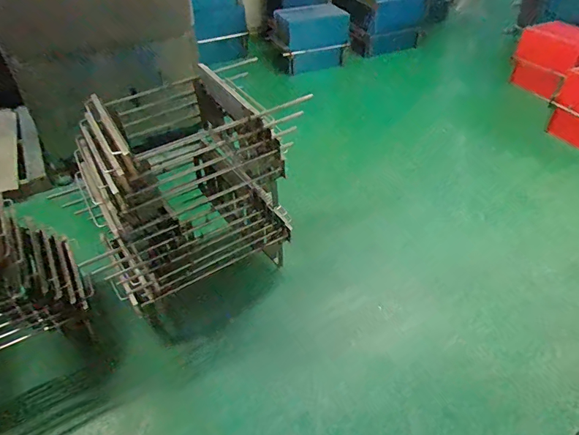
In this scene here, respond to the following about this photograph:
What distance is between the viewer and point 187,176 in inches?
52.17

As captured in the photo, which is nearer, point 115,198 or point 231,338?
point 115,198

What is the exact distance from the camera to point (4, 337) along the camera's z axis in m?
1.369

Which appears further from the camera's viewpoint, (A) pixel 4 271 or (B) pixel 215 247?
(B) pixel 215 247

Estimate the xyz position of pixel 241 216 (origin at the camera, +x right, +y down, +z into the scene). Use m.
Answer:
(-0.185, -0.004, 1.592)

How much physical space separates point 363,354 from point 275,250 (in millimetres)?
582

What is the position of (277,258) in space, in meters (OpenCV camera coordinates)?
(-0.055, 0.186, 1.892)

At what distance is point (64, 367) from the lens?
1.510 meters

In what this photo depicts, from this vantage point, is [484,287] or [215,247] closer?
[215,247]

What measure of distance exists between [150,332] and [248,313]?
43.2cm

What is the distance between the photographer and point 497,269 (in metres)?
2.054

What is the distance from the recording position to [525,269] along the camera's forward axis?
2120 millimetres

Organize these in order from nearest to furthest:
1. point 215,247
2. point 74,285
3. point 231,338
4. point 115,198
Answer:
point 115,198 → point 74,285 → point 215,247 → point 231,338

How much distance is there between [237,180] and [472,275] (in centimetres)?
125.9

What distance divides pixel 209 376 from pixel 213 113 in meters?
1.067

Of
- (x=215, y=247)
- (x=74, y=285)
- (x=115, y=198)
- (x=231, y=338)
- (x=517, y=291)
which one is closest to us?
(x=115, y=198)

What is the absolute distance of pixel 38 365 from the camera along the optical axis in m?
1.463

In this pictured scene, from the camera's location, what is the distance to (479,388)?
1.560 m

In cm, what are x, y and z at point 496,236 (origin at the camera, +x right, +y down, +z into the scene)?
(113.5, 10.6, 225.9)

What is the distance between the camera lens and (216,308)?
1.829 m

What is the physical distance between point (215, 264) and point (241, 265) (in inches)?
7.78

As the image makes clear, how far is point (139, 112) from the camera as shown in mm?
1543

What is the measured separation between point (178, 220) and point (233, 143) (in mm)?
323
